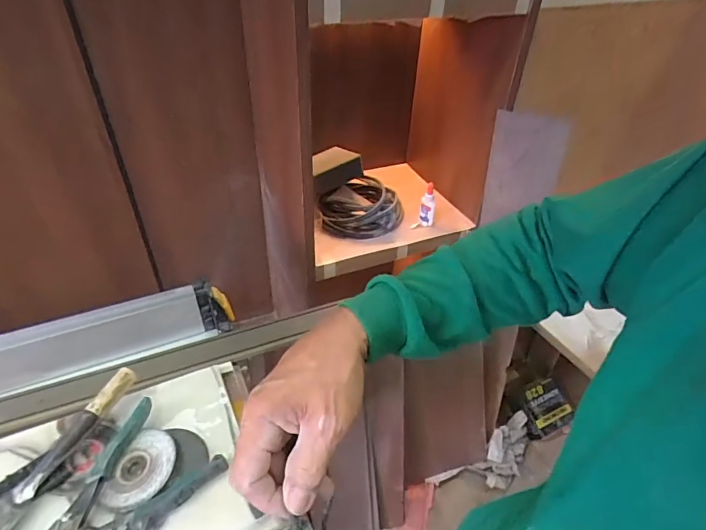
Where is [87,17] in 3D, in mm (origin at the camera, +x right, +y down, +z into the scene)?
(-468, -437, 781)

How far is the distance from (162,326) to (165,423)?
171mm

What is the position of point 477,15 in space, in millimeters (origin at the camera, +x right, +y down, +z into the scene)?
(217, -436, 773)

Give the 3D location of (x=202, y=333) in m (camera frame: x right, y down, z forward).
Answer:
(-0.250, 0.114, 0.737)

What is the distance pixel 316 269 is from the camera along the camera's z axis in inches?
36.39

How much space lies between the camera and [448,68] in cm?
90.9

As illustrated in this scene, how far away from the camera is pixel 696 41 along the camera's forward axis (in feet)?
4.086

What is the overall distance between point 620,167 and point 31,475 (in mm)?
1608

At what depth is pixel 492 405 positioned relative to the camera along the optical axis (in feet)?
4.406

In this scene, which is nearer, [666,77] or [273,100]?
[273,100]

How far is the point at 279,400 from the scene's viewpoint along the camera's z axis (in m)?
0.313

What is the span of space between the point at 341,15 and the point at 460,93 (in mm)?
417

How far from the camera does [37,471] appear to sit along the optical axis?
50.1 cm

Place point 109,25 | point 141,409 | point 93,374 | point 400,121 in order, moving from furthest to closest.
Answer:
point 400,121 > point 109,25 > point 93,374 > point 141,409

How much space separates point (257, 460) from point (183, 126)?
2.811 feet

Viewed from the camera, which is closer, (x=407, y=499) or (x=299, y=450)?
(x=299, y=450)

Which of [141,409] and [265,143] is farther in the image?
[265,143]

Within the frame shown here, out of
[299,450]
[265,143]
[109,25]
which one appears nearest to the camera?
[299,450]

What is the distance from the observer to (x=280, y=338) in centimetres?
73.1

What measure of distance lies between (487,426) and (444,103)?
956 millimetres

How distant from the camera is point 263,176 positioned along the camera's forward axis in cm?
106.5

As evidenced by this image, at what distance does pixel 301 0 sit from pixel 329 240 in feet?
1.758

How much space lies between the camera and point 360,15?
2.333ft
